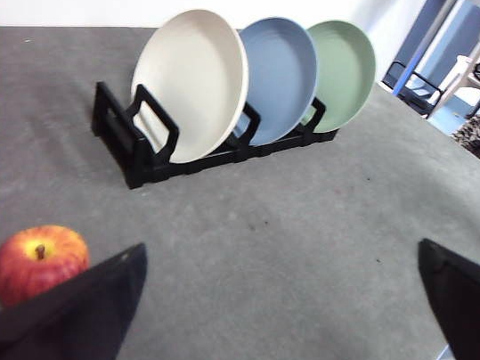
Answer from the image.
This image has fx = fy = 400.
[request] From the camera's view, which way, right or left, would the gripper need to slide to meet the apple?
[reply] left
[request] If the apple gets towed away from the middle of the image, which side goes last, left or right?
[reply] right
